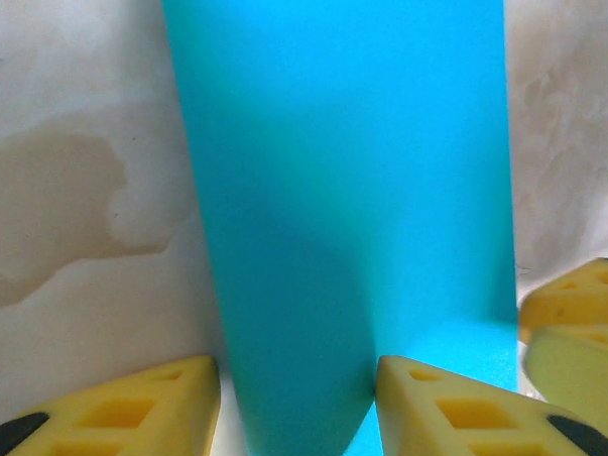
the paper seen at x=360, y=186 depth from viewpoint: 10.2 cm
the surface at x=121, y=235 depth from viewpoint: 7.6 cm
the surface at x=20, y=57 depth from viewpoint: 6.2 cm
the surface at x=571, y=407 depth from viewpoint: 9.5 cm
